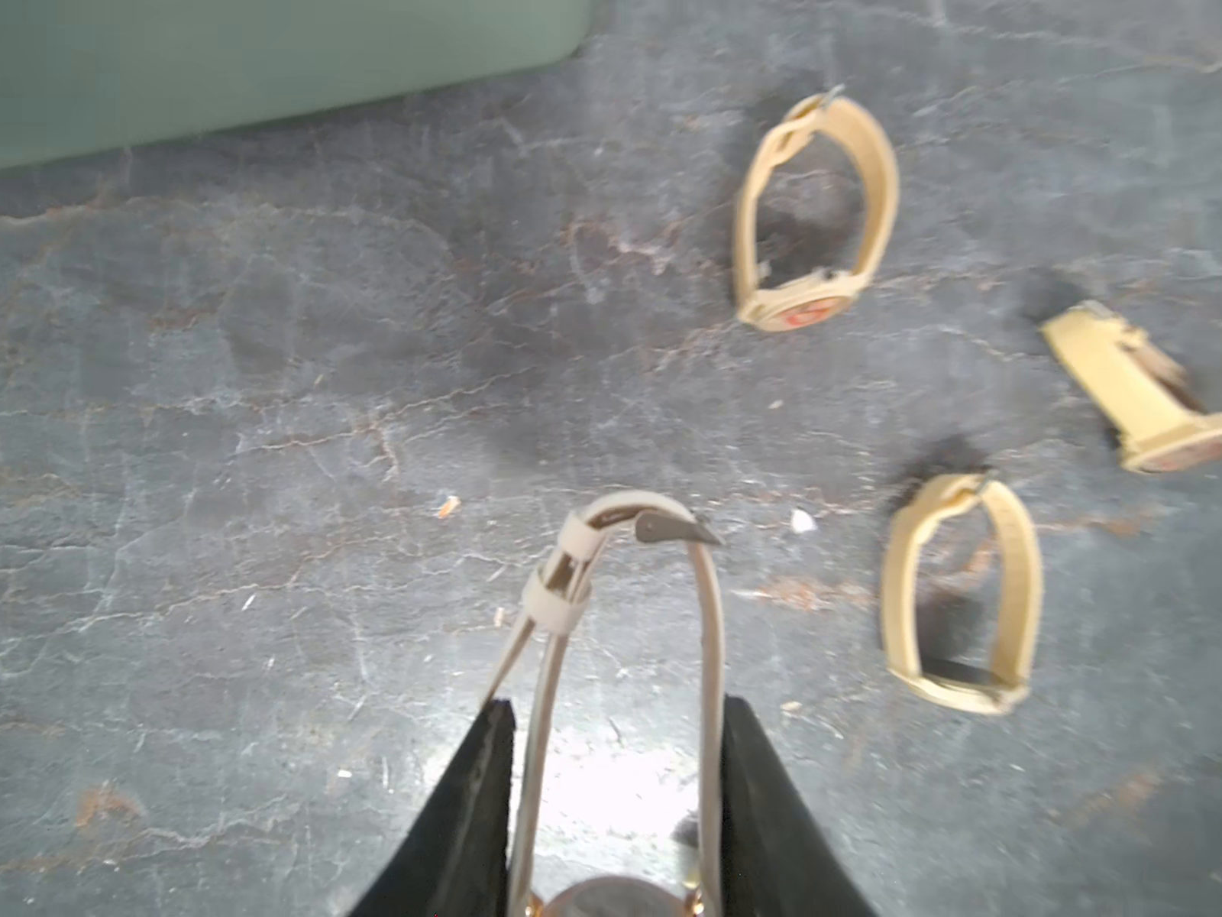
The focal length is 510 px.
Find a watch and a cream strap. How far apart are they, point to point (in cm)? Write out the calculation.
Watch: at (1171, 437), depth ≈ 17.9 cm
Cream strap: at (789, 307), depth ≈ 15.9 cm
Difference in the image plane ≈ 14.6 cm
Depth difference = 17.9 − 15.9 = 2.0 cm
Distance = √(difference in the image plane² + depth difference²) = √(14.6² + 2.0²) = 14.7 cm
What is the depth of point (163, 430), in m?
0.165
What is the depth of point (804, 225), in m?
0.187
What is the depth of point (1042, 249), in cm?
19.8
